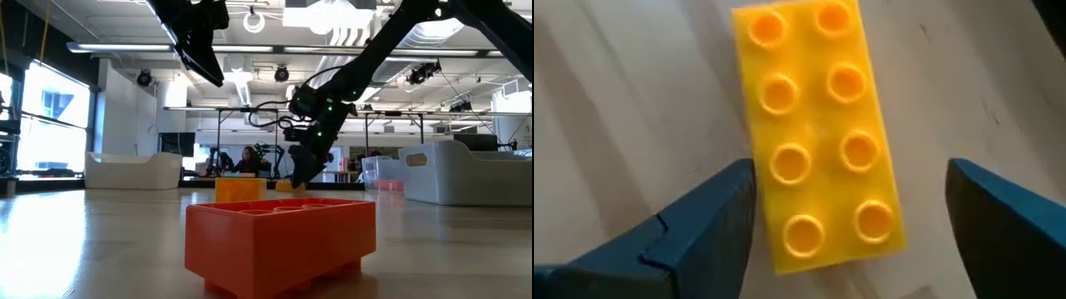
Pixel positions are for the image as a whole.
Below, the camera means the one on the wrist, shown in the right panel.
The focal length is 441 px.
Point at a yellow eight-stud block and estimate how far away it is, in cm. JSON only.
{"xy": [820, 128], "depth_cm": 10.1}
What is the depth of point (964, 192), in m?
0.093
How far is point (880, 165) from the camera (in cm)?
10.0
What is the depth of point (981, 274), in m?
0.088
